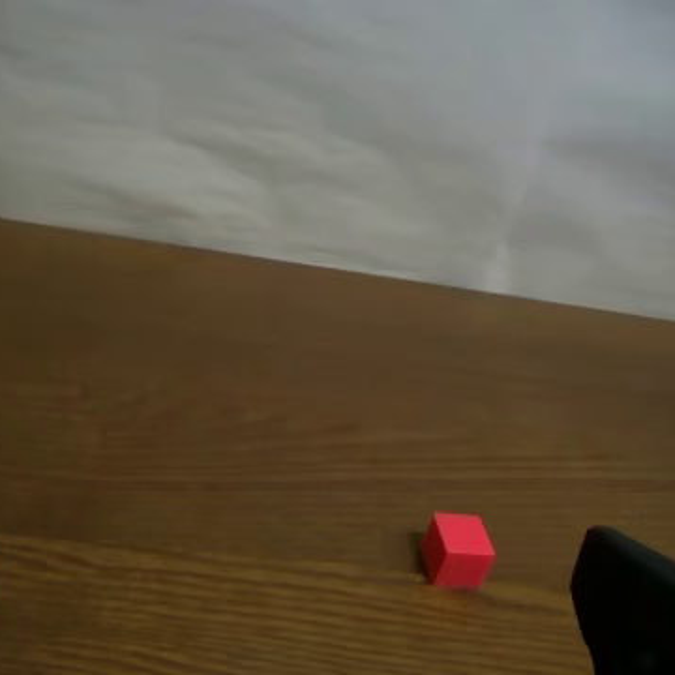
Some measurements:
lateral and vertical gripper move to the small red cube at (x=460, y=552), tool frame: 8.2 cm right; 15.2 cm down
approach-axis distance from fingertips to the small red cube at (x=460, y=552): 15.4 cm
